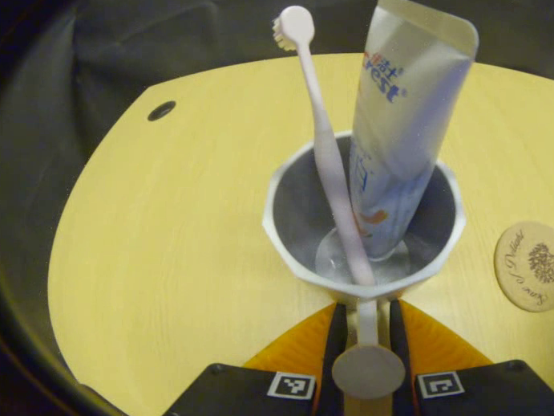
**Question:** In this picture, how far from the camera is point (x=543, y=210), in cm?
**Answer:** 15.6 centimetres

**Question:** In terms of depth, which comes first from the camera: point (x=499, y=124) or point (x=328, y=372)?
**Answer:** point (x=328, y=372)

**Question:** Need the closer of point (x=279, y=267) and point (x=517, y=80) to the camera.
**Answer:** point (x=279, y=267)

